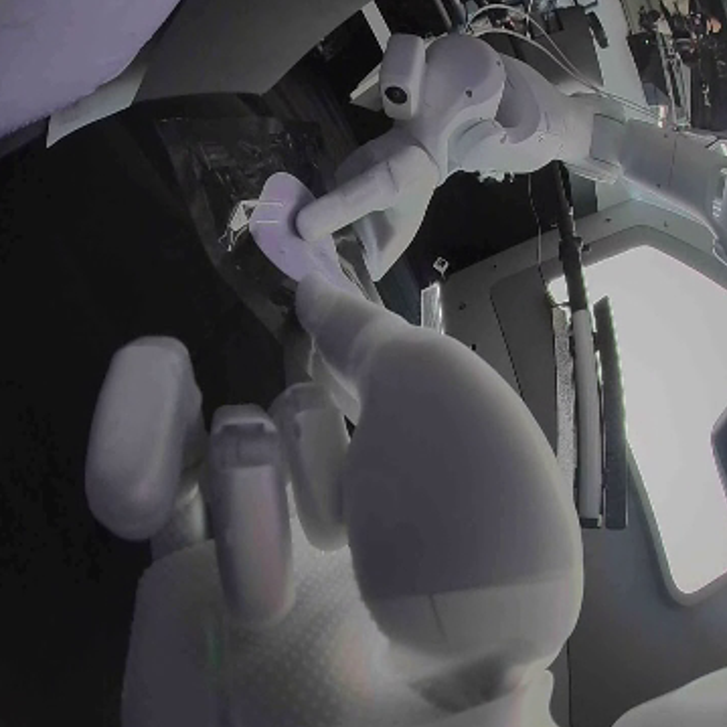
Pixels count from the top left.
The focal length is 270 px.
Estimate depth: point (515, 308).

Somewhere near 82.5 inches.

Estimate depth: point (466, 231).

Somewhere near 107.5 inches.

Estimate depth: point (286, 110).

Somewhere near 53.1 inches.

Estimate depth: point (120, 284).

Somewhere near 17.5 inches.

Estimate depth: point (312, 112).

Somewhere near 67.8 inches.

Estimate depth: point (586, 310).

Somewhere near 18.4 inches.

